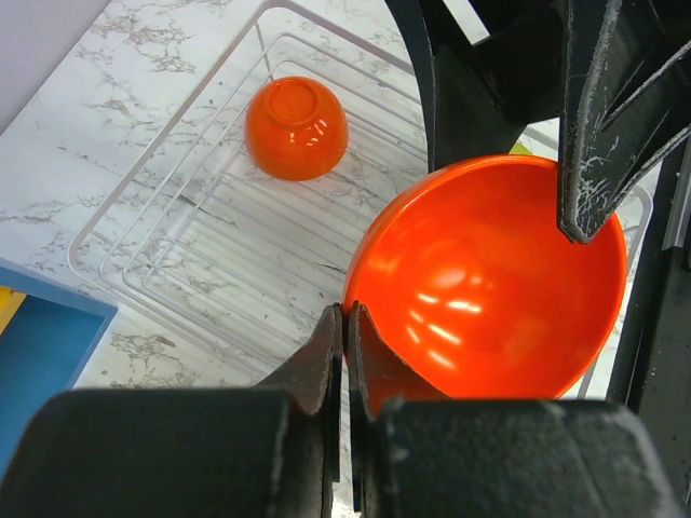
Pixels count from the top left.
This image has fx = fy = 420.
Q: Taking 78 mm as the threshold, is the spot at pixel (544, 223) beyond it from the camera? (Y/N)
A: Y
Q: Need depth of the spot at pixel (241, 132) from the camera. I need it in mm.
A: 478 mm
Q: Check whether the distance from the camera to the spot at pixel (445, 489) exceeds 10 mm. (Y/N)
A: Y
